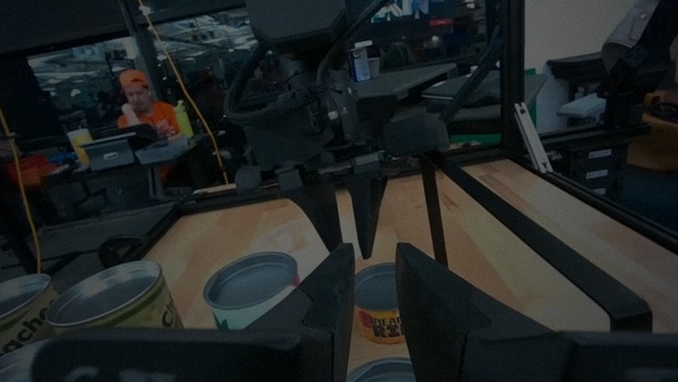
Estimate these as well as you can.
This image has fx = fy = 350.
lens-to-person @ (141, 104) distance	2.63 m
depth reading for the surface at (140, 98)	2.63 m
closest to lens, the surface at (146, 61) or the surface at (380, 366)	the surface at (380, 366)
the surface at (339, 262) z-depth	0.09 m
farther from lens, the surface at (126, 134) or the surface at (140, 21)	the surface at (140, 21)
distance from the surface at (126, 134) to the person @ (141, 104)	0.88 m
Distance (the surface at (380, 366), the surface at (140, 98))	2.97 m
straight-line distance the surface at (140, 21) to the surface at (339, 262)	3.89 m
